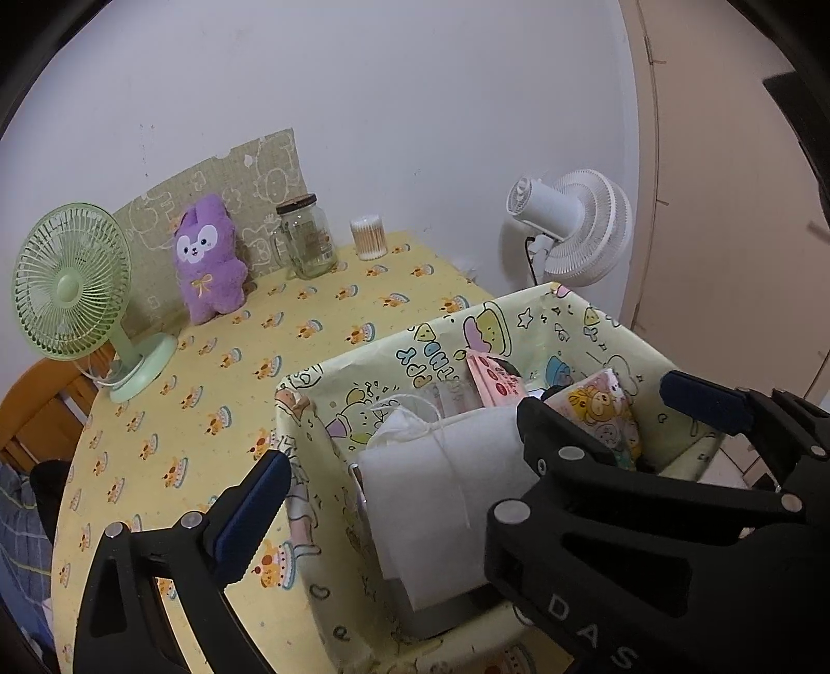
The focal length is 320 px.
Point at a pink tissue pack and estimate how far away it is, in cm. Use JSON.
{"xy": [493, 378], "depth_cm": 17.5}
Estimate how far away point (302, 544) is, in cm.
9.5
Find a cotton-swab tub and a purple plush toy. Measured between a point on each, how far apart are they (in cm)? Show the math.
Cotton-swab tub: pixel (369, 238), depth ~ 52.3 cm
Purple plush toy: pixel (207, 258), depth ~ 43.5 cm
Gap in the image plane ~ 27.5 cm
Depth gap = 52.3 - 43.5 = 8.8 cm
Total distance = sqrt(gap in the image plane**2 + depth gap**2) = sqrt(27.5**2 + 8.8**2) = 28.9 cm
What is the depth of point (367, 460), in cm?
12.1
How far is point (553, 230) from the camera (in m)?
0.601
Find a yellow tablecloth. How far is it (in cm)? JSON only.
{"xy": [218, 363], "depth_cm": 37.4}
